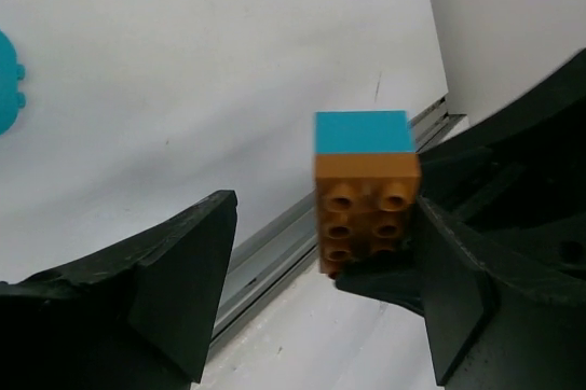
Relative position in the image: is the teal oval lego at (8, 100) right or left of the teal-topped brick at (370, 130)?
left

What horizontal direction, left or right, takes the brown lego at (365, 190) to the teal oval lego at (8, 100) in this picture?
left

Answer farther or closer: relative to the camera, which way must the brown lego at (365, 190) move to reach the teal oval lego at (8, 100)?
farther

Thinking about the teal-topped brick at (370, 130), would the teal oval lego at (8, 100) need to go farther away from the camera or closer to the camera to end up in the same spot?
closer

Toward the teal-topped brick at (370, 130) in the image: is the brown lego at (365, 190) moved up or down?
up

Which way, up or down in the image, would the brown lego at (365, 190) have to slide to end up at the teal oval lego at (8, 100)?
up

